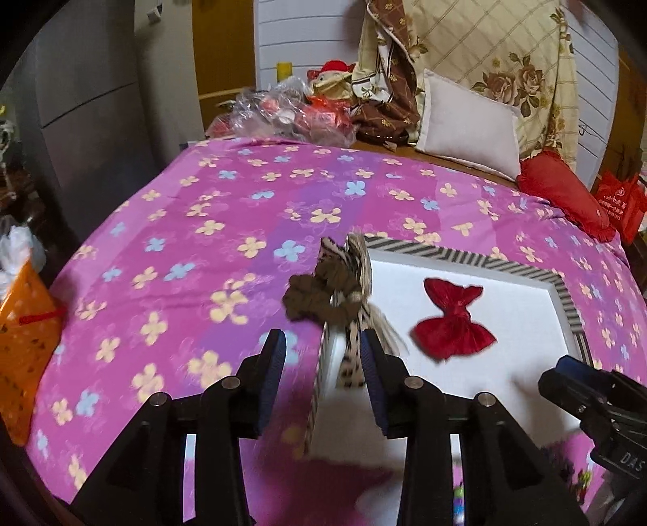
How far away from the viewer does pixel (365, 320) sit? -> It's about 197 mm away.
Where in the image can you see a brown scrunchie? -> (316, 297)
Is the separation between the leopard-print bow and the camera under 100 mm? Return a boolean. -> false
what is distance of the pink floral bedspread at (170, 227) to the camera -> Estimated at 355 mm.
I need to know if pixel (381, 460) is closer than 360 mm to the camera. Return a boolean. -> true
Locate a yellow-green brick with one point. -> This image doesn't seem to have a yellow-green brick in it.
